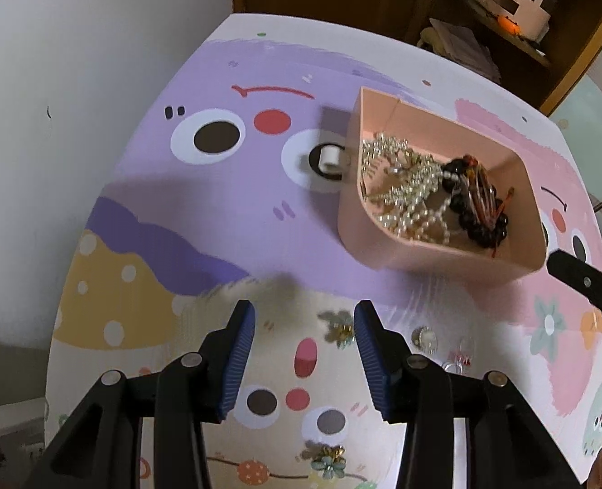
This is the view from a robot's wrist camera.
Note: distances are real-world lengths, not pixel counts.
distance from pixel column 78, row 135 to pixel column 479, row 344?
84.0 centimetres
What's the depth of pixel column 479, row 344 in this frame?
17.8 centimetres
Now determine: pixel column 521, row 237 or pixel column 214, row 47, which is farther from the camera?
Pixel column 214, row 47
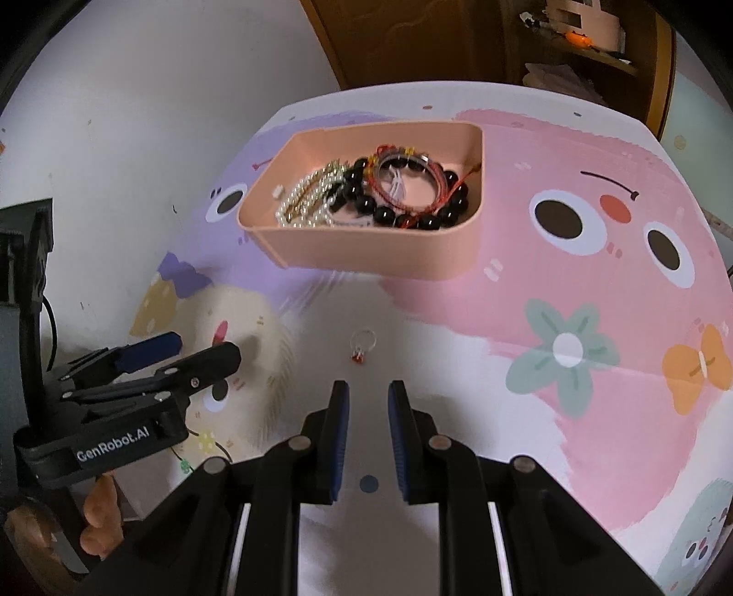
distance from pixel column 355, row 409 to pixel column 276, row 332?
8.1 centimetres
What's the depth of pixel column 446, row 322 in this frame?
16.2 centimetres
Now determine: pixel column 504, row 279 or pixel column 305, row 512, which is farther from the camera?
Pixel column 504, row 279
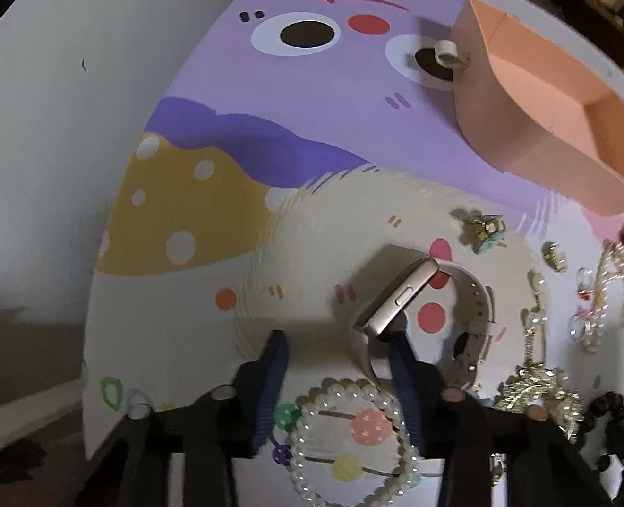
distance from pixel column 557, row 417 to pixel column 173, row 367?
21.6 centimetres
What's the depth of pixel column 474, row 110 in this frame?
13.1 centimetres
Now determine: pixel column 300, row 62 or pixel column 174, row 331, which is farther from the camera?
Pixel column 300, row 62
